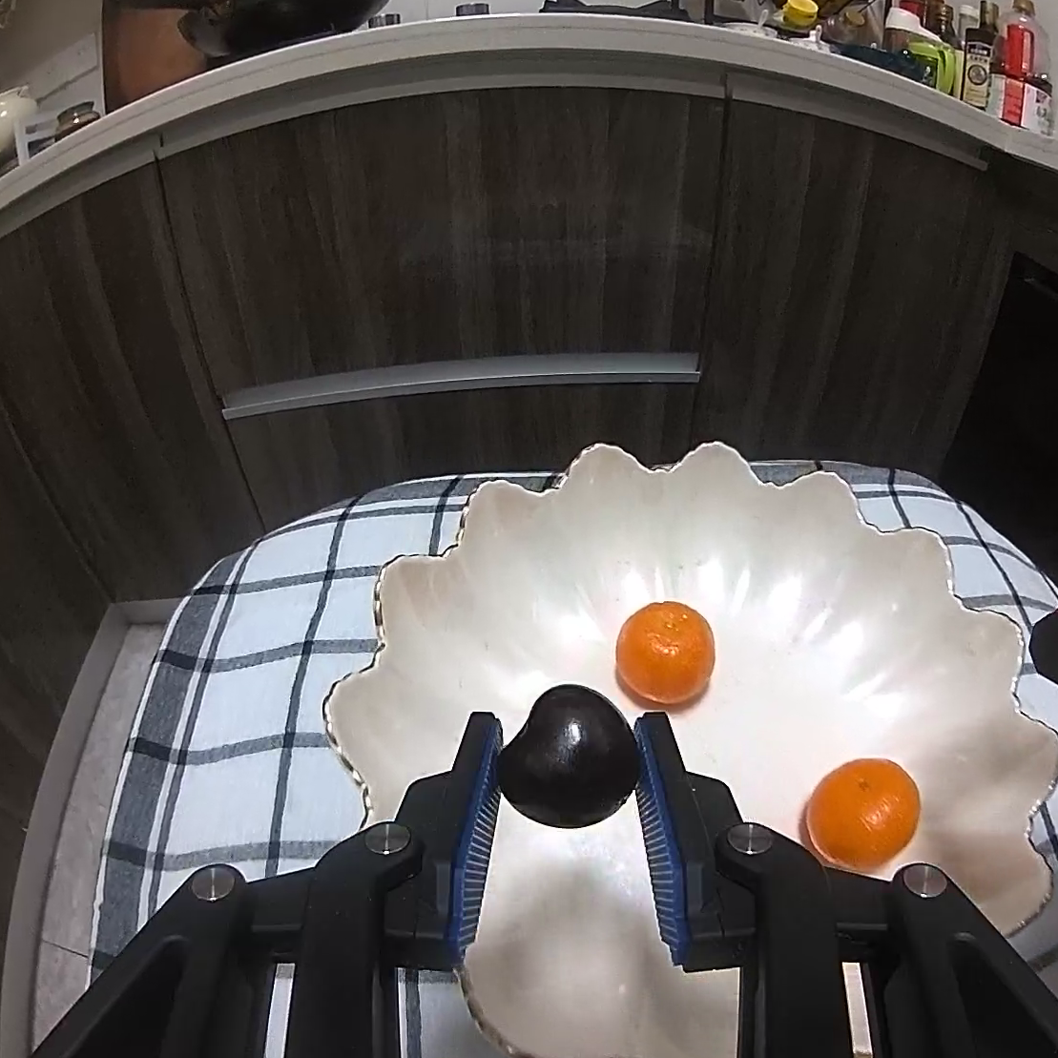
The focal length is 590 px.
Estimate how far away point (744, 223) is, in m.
0.524
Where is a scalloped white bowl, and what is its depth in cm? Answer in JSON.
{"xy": [846, 644], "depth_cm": 27.3}
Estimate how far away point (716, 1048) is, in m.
0.133
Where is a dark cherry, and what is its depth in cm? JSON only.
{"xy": [570, 768], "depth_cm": 10.5}
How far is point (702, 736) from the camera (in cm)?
24.8
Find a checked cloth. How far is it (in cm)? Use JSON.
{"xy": [231, 773], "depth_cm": 23.1}
